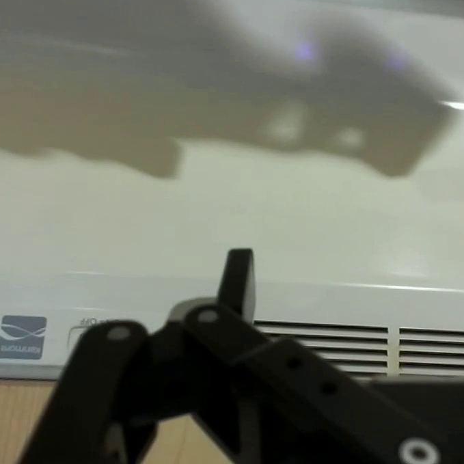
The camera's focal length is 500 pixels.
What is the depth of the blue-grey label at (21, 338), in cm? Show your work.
Real size ~ 2.3 cm
Edges: (21, 359), (22, 316)
Apparent size = sqrt((22 - 21)**2 + (359 - 316)**2) = 43 px
Depth = focal length * real size / apparent size = 500 * 2.3 / 43 = 26.7 cm
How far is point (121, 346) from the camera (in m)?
0.103
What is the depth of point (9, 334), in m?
0.273
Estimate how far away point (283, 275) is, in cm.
29.6
